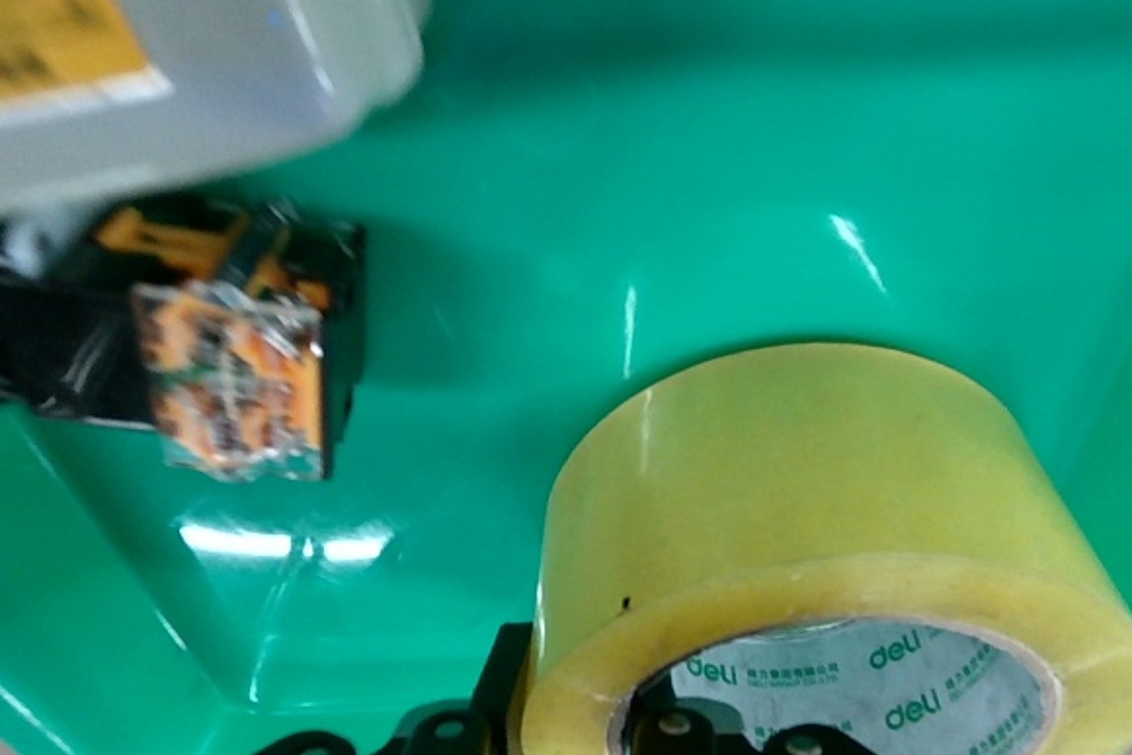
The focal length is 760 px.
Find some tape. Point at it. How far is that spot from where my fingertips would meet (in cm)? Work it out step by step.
Where the fingertips would meet: pixel (582, 666), depth ≈ 16.4 cm
Tape: pixel (816, 533), depth ≈ 10.7 cm
Ahead = object depth - fingertip depth = 10.7 - 16.4 = -5.7 cm
Right of the fingertips ≈ 3.7 cm
Down from the fingertips ≈ -4.1 cm
Straight-line distance = sqrt(ahead^2 + right^2 + down^2) = sqrt((-5.7)^2 + 3.7^2 + (-4.1)^2) = 7.9 cm
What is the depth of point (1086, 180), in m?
0.125
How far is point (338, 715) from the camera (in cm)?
22.2
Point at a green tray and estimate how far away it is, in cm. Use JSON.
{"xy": [695, 133], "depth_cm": 11.8}
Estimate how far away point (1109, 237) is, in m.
0.132
